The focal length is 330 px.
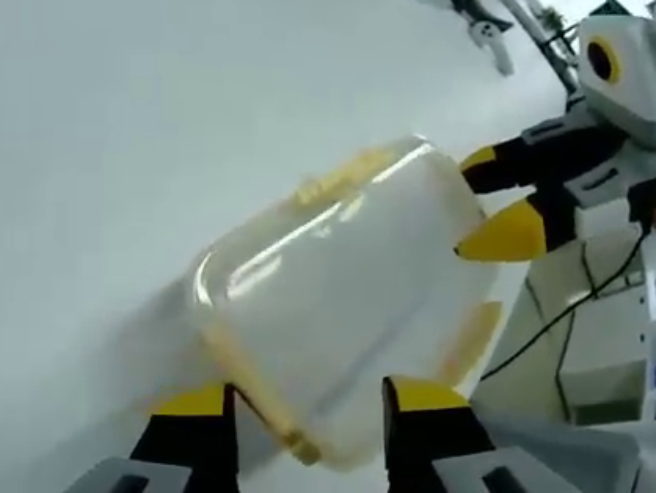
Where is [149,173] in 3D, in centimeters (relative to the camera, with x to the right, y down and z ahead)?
(-10.5, -4.2, 17.4)

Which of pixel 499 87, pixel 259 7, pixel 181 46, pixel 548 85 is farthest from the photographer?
pixel 548 85

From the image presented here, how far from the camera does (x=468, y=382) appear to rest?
0.265 meters

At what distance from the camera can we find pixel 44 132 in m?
0.140

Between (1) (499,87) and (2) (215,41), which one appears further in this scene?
(1) (499,87)

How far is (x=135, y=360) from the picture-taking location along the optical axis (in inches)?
5.70

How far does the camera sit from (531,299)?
1.870m

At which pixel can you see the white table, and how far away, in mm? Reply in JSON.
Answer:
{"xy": [38, 164], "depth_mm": 135}

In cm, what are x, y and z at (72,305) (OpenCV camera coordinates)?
(-13.1, 3.3, 13.4)

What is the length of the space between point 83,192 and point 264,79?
0.161m

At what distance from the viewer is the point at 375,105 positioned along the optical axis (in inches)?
11.75

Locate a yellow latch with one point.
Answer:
[273,418]

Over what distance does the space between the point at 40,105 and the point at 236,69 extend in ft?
0.498

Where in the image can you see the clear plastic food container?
[344,297]

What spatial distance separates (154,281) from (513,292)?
0.362 m

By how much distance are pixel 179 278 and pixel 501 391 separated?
1870 millimetres

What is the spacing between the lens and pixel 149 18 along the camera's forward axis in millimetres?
195

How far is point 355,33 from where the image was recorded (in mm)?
325

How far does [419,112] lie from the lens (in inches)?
13.30

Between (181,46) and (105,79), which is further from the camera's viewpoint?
(181,46)
